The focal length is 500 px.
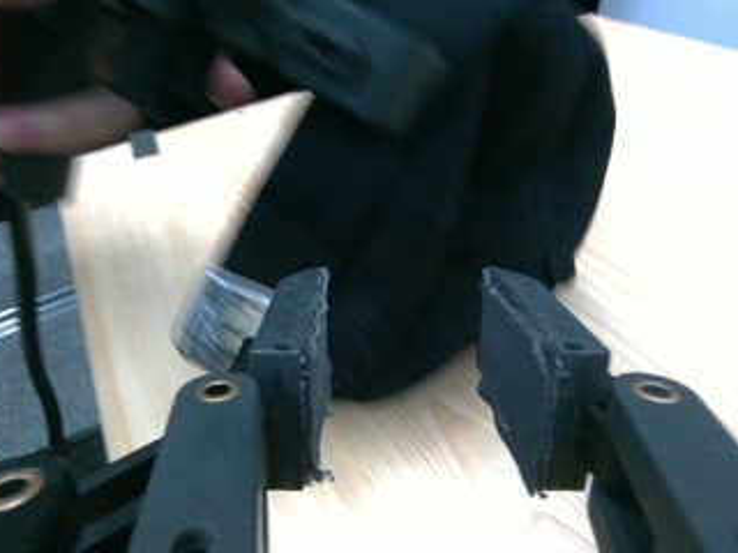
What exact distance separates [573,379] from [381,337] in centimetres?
12.3

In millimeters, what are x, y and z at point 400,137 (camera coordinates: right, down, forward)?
(9, -42, 152)

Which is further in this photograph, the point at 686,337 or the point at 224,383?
the point at 686,337

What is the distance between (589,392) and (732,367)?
0.200m

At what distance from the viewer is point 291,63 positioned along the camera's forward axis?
5.34 inches

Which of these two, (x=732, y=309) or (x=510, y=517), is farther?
(x=732, y=309)

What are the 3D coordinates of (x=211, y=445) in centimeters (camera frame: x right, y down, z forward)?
(-2.0, 2.1, 6.3)

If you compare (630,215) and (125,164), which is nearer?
(630,215)

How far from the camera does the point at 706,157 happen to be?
342 millimetres

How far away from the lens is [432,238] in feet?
0.551

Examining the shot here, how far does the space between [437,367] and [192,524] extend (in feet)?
0.592

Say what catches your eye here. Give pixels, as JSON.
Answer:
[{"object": "black cap", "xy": [450, 194]}]

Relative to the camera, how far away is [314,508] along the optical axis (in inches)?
7.31

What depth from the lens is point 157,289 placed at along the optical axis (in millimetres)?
283

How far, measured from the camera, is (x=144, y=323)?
0.263 m

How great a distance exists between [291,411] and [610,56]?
537 millimetres

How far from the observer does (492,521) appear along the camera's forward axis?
177 mm

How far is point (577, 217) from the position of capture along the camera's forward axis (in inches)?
9.07
